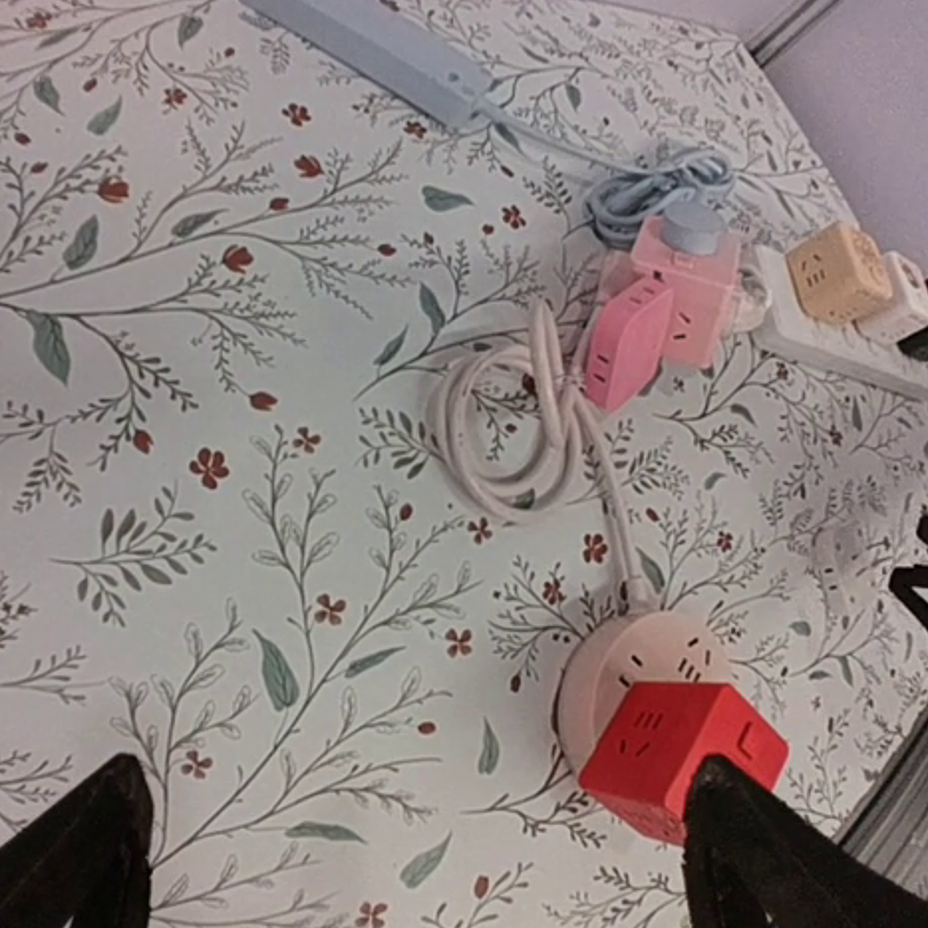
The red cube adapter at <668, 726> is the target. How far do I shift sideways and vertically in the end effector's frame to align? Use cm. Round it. Right: 10 centimeters and down: 12 centimeters.
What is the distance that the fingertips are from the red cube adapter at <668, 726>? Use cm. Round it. Approximately 20 centimeters.
